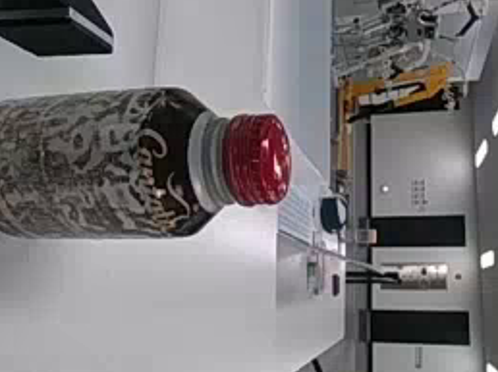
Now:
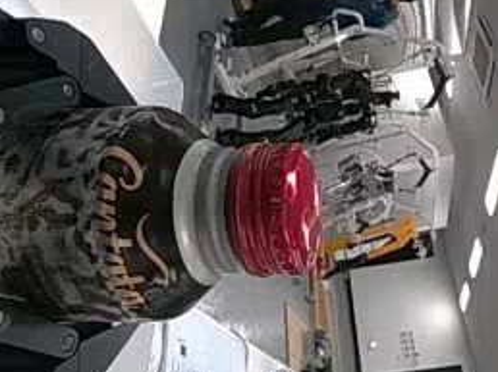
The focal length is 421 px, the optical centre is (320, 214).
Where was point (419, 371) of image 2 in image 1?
[425, 216]
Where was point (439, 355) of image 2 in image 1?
[446, 204]
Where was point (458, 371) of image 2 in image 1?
[461, 219]
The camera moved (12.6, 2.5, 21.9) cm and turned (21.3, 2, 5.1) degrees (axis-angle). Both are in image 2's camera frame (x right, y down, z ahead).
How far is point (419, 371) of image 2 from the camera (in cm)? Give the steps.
Match in image 1: (425, 216)
Lens distortion: small
Without the rotation = (425, 216) rotated by (-21.3, -2, -5.1) degrees = (423, 370)
Disparity in x = 423 - 419 = 4 px, too small to triangulate
Estimated depth ≈ 766.2 cm
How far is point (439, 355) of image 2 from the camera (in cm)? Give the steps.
Match in image 1: (446, 204)
Lens distortion: small
Without the rotation = (446, 204) rotated by (-21.3, -2, -5.1) degrees = (443, 354)
Disparity in x = 443 - 439 = 4 px, too small to triangulate
Estimated depth ≈ 773.9 cm
